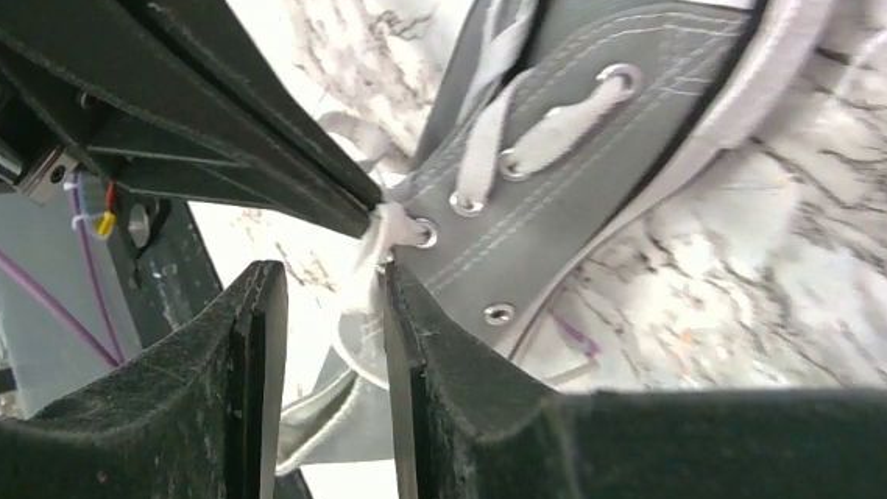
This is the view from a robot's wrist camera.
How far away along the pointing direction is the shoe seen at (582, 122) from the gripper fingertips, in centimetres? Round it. roughly 4cm
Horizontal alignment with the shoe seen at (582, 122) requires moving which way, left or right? right
